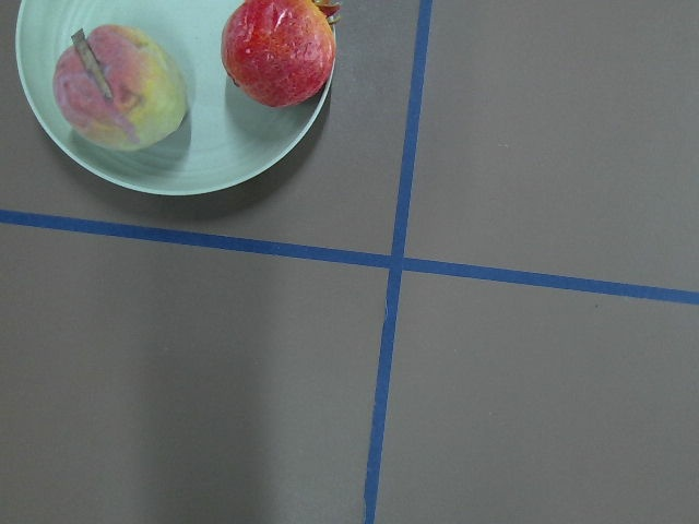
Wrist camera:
> Camera distance of the surface at (280, 415) in centimetres?
about 39.0 centimetres
> The surface at (297, 427) to the surface at (504, 334), how far in centimetres?
about 18.0 centimetres
> What's the camera depth reading for the surface at (698, 366) in centimetres?
about 42.2 centimetres
> What distance is the surface at (241, 393) from the camera at in centimetres?
about 38.8 centimetres
> Depth to the surface at (591, 295), please. (Unit: centimetres)
about 41.6 centimetres
> How far away does the surface at (604, 92) sit from the point where this was shot in centimetres?
about 42.4 centimetres
> What's the depth to the surface at (504, 334) in centimetres?
about 40.8 centimetres
> What's the distance to the surface at (297, 427) from the camera position in centimetres?
about 39.1 centimetres
